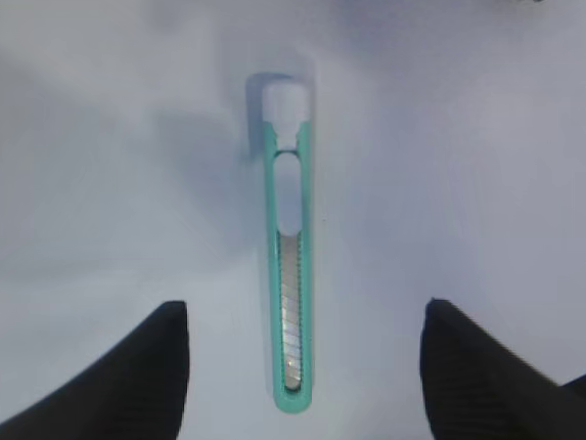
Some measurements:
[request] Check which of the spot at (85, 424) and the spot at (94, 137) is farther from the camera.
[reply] the spot at (94, 137)
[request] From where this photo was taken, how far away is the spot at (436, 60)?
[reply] 163 millimetres
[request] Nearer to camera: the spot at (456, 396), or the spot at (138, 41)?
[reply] the spot at (456, 396)
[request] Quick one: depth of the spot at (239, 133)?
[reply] 168 millimetres
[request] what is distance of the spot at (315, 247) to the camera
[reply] 184 millimetres
